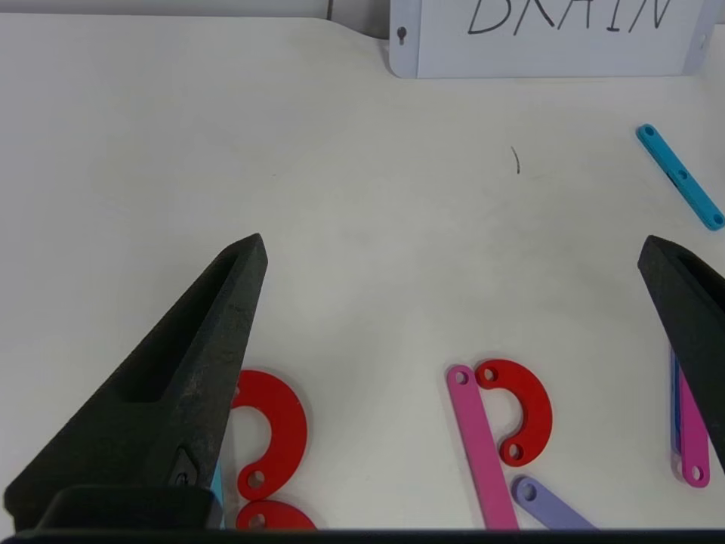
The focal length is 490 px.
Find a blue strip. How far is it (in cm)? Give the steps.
Pixel: (711, 216)
Opposite edges: (640, 126), (720, 228)
Apparent size = √((720 − 640)² + (228 − 126)²) = 130 px
Actual size ≈ 11.8 cm
Distance from the camera = focal length × actual size ÷ apparent size = 490 × 11.8 ÷ 130 = 44.5 cm
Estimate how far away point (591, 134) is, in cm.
44.2
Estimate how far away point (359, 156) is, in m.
0.371
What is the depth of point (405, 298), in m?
0.334
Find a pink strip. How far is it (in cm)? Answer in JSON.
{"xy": [462, 386], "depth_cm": 31.3}
